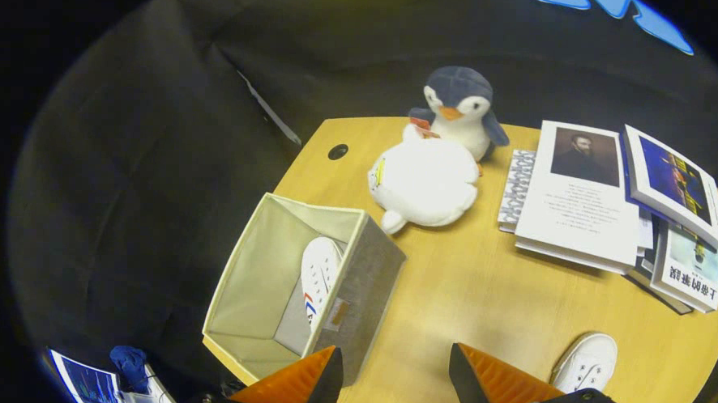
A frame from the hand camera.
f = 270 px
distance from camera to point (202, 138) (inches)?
33.2

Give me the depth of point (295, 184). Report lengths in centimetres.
69.4

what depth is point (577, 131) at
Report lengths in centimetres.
33.1

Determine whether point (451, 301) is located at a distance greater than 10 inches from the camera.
yes

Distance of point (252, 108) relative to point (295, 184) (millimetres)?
550

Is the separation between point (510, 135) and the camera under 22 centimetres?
no

